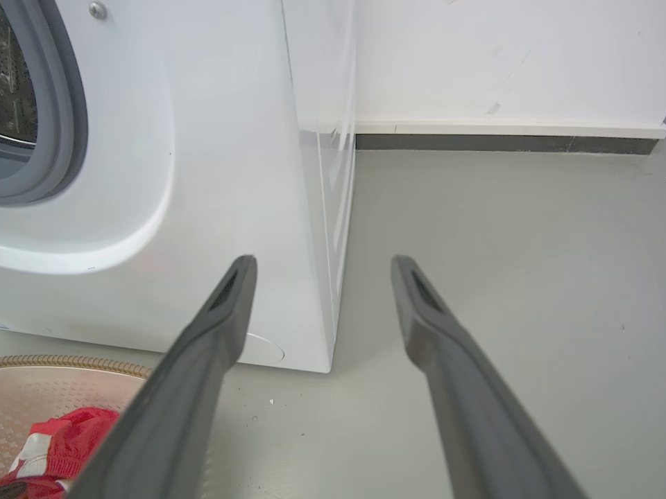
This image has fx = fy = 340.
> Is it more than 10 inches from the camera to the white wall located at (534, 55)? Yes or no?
yes
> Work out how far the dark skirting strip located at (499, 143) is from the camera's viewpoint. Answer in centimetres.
80 centimetres
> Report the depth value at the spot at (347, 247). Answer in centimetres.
66 centimetres
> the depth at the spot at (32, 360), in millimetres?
367 millimetres
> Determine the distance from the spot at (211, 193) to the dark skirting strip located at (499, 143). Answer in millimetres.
770 millimetres
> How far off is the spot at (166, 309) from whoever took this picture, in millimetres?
381 millimetres
